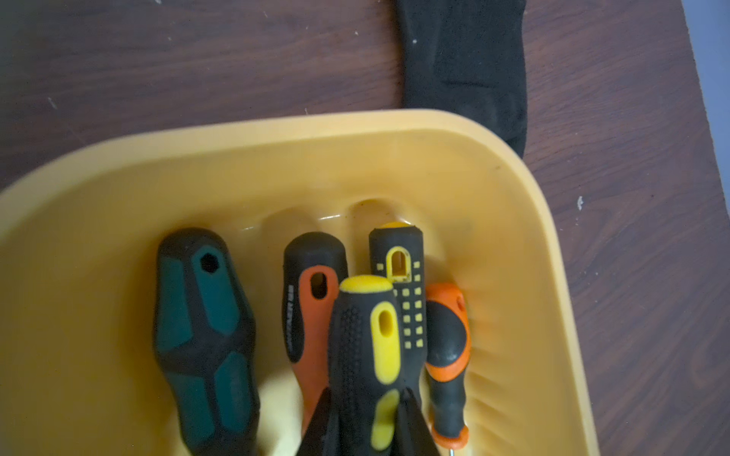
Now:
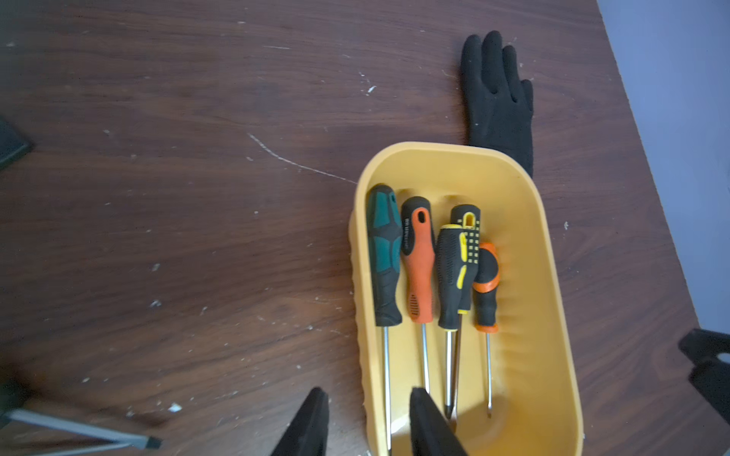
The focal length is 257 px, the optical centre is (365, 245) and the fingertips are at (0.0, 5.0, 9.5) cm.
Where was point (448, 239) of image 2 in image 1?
[352, 325]
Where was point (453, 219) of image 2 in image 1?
[372, 257]
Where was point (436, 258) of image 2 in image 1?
[329, 385]
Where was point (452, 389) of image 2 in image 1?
out of view
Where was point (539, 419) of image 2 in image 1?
out of view
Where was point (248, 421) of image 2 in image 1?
out of view
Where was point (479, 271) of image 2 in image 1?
[432, 347]
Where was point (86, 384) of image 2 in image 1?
out of view
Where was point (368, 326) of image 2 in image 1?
out of view
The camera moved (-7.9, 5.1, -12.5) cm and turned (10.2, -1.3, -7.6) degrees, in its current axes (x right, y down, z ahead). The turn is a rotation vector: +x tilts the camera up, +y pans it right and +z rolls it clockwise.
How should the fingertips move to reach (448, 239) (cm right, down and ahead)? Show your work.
In image 1: (352, 325)
Lens distortion: small
Without the rotation = (352, 325) rotated by (-10.2, 1.3, 7.6) degrees = (343, 376)
Disparity in y = 376 - 239 = 137 px
Pixels from centre = 376 - 245 = 131 px
Depth = (focal length × move down - pixels from centre × move ahead) / disparity = (257 × 5.1 - 131 × (-12.5)) / 137 = (1310.7 - (-1637.5)) / 137 = 2948.2 / 137 = 21.5 cm
Right of the camera = (x - centre x) × depth / focal length = (448 - 365) × 21.5 / 257 = 6.9 cm
Down from the camera = (y - centre y) × depth / focal length = (239 - 245) × 21.5 / 257 = -0.5 cm
Offset = (right, down, depth) - fingertips = (6.9, -0.5, 21.5) - (0.0, 5.0, 9.5) = (6.9, -5.5, 12.0) cm
If I closed now, would that point be between the fingertips? no
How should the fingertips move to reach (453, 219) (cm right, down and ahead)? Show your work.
In image 1: (372, 257)
Lens distortion: small
Without the rotation = (372, 257) rotated by (-10.2, 1.3, 7.6) degrees = (373, 305)
Disparity in y = 305 - 219 = 86 px
Pixels from centre = 305 - 245 = 60 px
Depth = (focal length × move down - pixels from centre × move ahead) / disparity = (257 × 5.1 - 60 × (-12.5)) / 86 = (1310.7 - (-750)) / 86 = 2060.7 / 86 = 24.0 cm
Right of the camera = (x - centre x) × depth / focal length = (453 - 365) × 24.0 / 257 = 8.2 cm
Down from the camera = (y - centre y) × depth / focal length = (219 - 245) × 24.0 / 257 = -2.4 cm
Offset = (right, down, depth) - fingertips = (8.2, -2.4, 24.0) - (0.0, 5.0, 9.5) = (8.2, -7.4, 14.5) cm
If I closed now, would that point be between the fingertips? no
